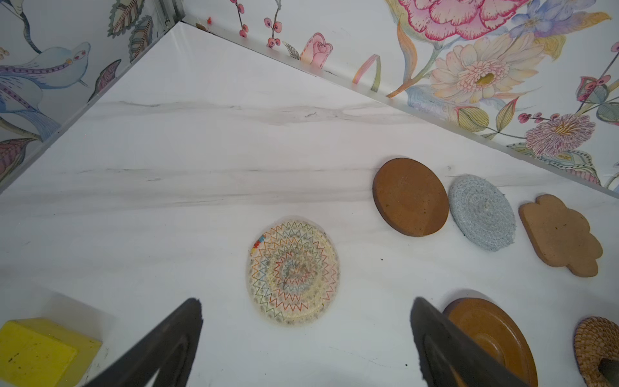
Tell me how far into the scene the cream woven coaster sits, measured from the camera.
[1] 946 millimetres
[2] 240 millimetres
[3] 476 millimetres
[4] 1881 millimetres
2

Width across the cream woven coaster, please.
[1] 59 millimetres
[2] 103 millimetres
2

